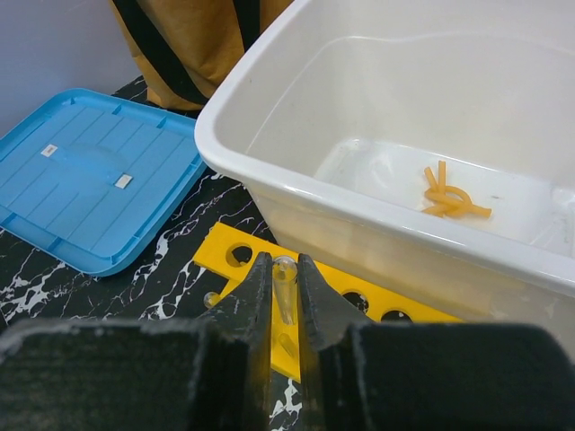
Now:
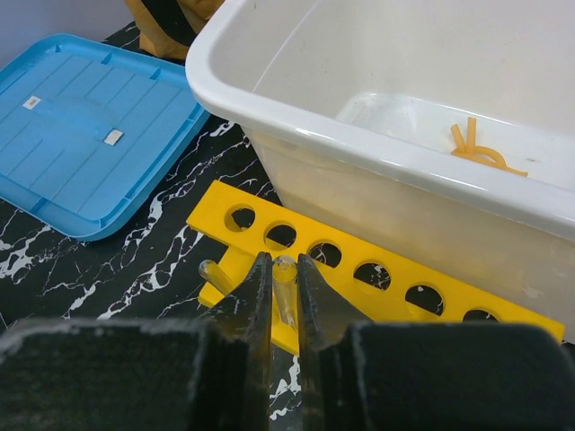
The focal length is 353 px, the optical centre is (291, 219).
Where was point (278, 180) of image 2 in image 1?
[271, 219]
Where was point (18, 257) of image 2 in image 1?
[35, 292]
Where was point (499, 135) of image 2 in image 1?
[467, 175]
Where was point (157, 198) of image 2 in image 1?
[163, 236]
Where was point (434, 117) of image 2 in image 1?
[410, 160]
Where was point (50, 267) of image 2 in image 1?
[65, 301]
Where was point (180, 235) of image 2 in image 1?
[184, 270]
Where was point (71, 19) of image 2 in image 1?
[86, 75]
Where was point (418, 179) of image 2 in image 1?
[378, 225]
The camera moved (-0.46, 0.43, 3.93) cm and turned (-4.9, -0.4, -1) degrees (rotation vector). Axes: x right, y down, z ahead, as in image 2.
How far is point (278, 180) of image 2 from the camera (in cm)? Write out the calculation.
Same point in image 1: (271, 219)
Lens distortion: small
With the camera's turn undone = (271, 219) rotated by (4.9, 0.4, 1) degrees = (274, 188)
Disparity in y = 188 - 180 = 8 px, too small to triangulate
Estimated depth: about 25.1 cm
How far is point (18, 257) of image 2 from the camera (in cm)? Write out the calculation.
Same point in image 1: (35, 292)
Lens distortion: small
With the camera's turn undone = (35, 292) rotated by (4.9, 0.4, 1) degrees = (41, 256)
Disparity in x = 41 - 18 = 23 px
Pixels from centre = 41 - 291 = -250 px
Depth = (focal length * move right - pixels from centre * move ahead) / disparity = (353 * (-0.46) - (-250) * 3.93) / 23 = (-162.38 - (-982.5)) / 23 = 820.12 / 23 = 35.7 cm
